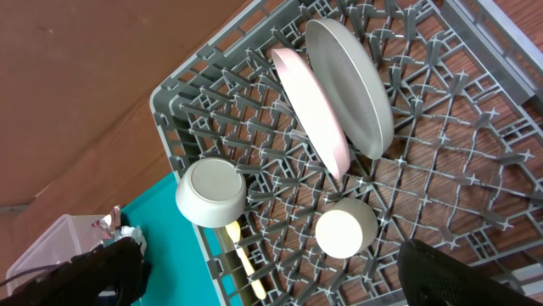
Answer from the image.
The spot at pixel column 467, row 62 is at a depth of thirty-seven centimetres.
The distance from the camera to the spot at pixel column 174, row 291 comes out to fifty-eight centimetres.
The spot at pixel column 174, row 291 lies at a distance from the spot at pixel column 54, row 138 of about forty-nine centimetres.
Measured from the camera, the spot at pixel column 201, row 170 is forty-four centimetres away.
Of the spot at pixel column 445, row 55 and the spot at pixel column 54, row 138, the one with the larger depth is the spot at pixel column 54, row 138.
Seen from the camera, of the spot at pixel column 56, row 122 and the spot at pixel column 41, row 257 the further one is the spot at pixel column 41, row 257.
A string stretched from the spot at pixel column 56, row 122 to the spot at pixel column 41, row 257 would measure thirty-nine centimetres.
